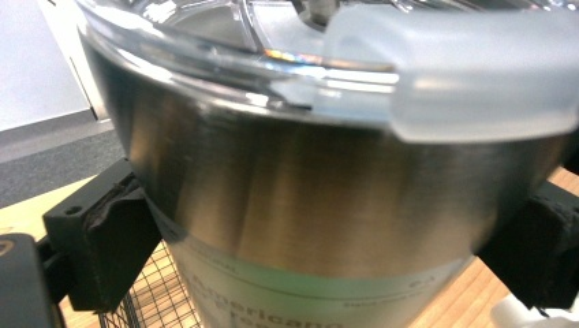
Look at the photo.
pixel <22, 219> camera distance: 34 centimeters
pixel <73, 148> camera depth: 139 centimeters
depth at pixel <63, 163>: 131 centimeters
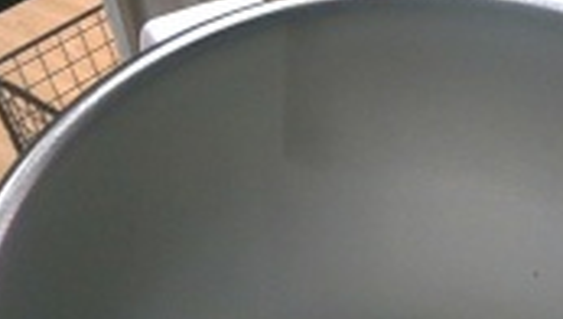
pixel <502, 262> camera distance: 11 centimeters
pixel <476, 291> camera depth: 12 centimeters
depth at pixel <486, 226>: 11 centimeters
